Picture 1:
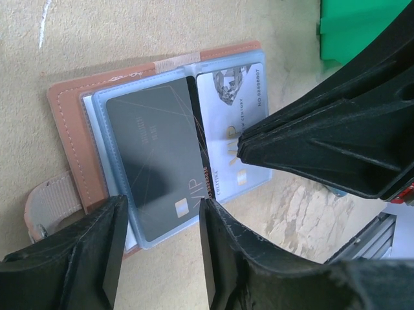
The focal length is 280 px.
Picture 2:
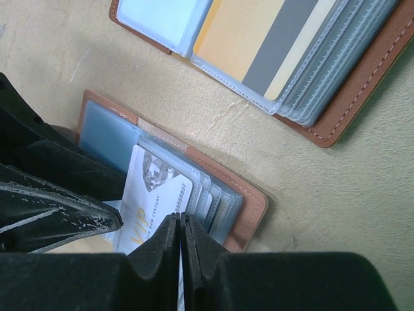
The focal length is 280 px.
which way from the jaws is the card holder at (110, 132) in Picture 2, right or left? Left
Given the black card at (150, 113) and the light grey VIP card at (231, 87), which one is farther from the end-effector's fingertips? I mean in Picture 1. The light grey VIP card
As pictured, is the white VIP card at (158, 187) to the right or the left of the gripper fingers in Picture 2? Left
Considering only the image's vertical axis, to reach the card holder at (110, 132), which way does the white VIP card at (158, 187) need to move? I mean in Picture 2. Up
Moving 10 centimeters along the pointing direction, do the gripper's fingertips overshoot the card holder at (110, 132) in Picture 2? Yes
